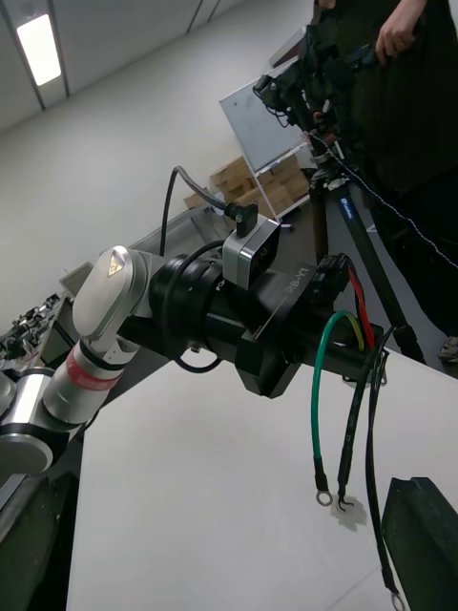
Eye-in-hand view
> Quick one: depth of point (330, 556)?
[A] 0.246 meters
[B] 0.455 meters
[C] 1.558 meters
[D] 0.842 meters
B
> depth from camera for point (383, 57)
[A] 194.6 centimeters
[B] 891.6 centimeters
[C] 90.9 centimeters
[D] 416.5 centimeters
C
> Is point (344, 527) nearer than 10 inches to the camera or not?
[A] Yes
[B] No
B
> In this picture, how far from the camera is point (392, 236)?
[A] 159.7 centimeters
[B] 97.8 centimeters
B
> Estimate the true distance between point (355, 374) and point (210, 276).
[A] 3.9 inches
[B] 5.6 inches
B
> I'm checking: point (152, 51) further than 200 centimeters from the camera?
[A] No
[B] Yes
B
